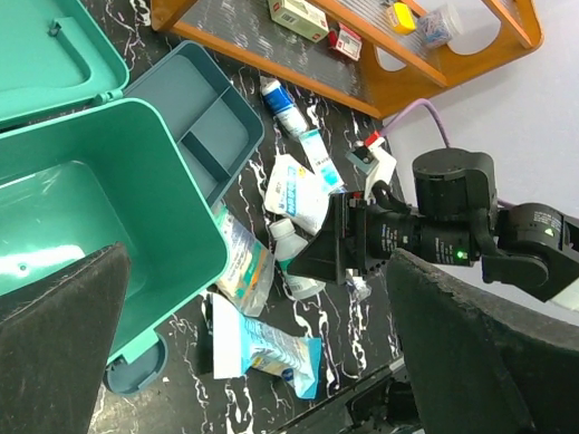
the white bottle at <301, 286> distance (gripper tips): 425 mm
